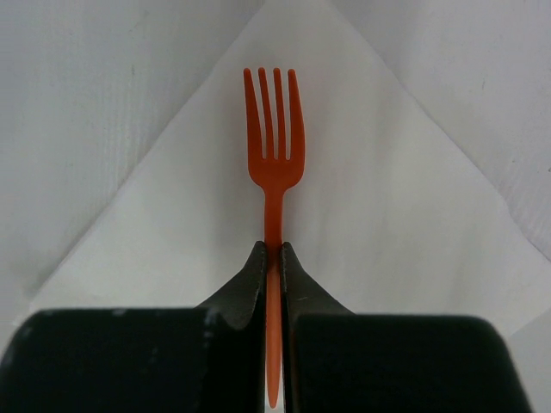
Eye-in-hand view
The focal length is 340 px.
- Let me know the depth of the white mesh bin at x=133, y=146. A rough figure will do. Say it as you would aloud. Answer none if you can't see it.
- none
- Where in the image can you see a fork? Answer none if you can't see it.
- x=275, y=174
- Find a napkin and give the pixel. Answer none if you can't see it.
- x=387, y=233
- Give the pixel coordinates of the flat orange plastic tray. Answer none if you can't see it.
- none
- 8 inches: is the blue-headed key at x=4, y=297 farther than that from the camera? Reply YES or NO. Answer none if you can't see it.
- none
